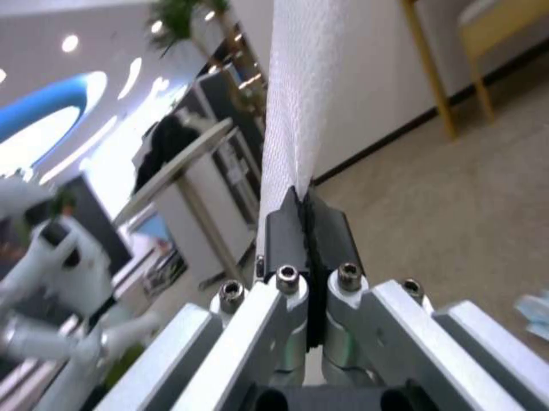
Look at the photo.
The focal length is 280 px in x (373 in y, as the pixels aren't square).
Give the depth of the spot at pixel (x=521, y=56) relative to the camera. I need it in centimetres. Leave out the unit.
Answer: 155.8
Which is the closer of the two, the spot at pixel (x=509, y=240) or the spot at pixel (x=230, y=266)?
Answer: spot at pixel (x=509, y=240)
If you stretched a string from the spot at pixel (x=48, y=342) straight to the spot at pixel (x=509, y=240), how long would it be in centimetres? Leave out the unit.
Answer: 175.2
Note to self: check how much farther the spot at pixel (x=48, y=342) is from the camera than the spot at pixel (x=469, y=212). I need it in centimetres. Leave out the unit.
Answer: 16.3
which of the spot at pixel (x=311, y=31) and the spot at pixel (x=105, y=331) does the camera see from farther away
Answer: spot at pixel (x=105, y=331)
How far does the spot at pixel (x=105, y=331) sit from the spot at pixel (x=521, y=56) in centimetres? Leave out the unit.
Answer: 240.8
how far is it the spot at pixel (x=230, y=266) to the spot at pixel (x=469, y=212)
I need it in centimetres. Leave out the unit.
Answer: 121.6
